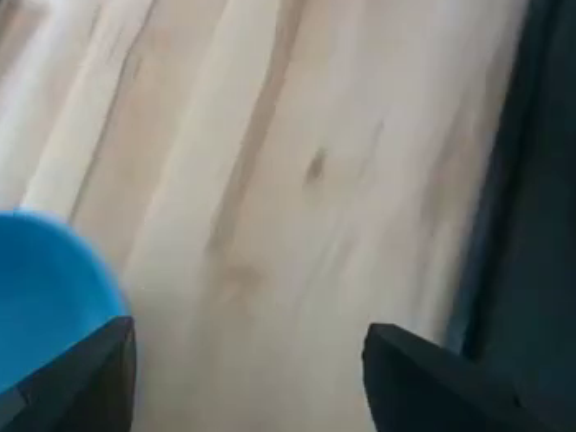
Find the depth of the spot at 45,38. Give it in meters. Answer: The depth is 0.390 meters.
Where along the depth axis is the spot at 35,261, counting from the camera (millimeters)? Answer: Estimated at 283 millimeters.
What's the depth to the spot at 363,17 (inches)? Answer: The depth is 14.3 inches.
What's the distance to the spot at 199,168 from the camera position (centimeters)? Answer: That's 34.0 centimeters.
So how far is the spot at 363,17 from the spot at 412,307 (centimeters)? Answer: About 19.1 centimeters apart.
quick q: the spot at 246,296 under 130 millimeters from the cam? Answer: Nope.
